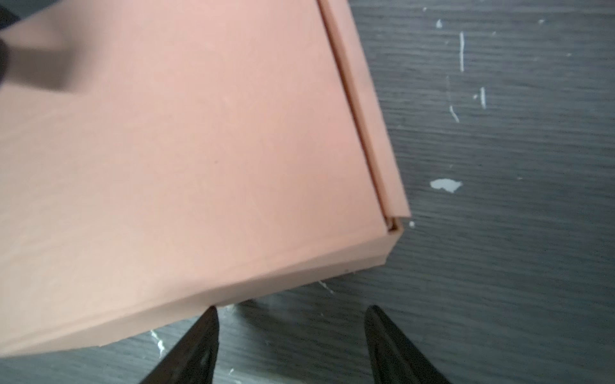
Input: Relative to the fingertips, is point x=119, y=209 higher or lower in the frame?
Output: Point x=119, y=209 is higher in the frame.
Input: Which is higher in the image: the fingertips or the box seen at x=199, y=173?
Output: The box seen at x=199, y=173 is higher in the image.
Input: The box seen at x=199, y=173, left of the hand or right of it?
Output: In the photo, the box seen at x=199, y=173 is found to the left of the gripper.
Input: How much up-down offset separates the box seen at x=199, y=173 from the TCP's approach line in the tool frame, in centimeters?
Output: Viewed through the wrist-mounted camera, the box seen at x=199, y=173 is displaced vertically from the gripper's boresight by 6.1 centimeters up.
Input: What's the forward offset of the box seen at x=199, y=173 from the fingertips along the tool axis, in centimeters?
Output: The remaining forward travel before the fingers are even with the box seen at x=199, y=173 is 0.5 centimeters.
